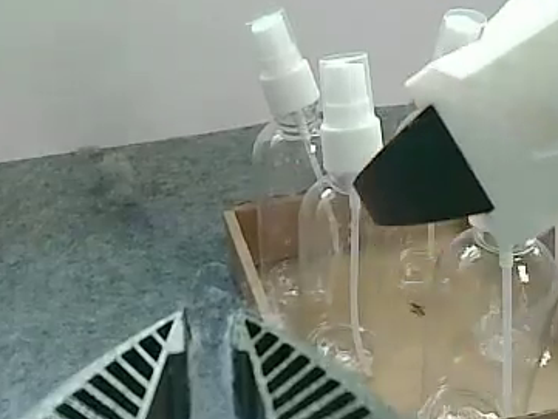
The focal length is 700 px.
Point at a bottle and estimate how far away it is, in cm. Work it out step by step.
Location: (286, 146)
Opposite edges: (283, 11), (290, 320)
Size in pixels = sqrt((290 - 283)^2 + (320 - 11)^2) = 309 px
Physical size: about 14.8 cm
Distance = focal length * physical size / size in pixels = 700 * 14.8 / 309 = 33.5 cm
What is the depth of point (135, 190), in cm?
45.5
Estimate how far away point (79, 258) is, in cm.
40.1
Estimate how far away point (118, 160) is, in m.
0.485
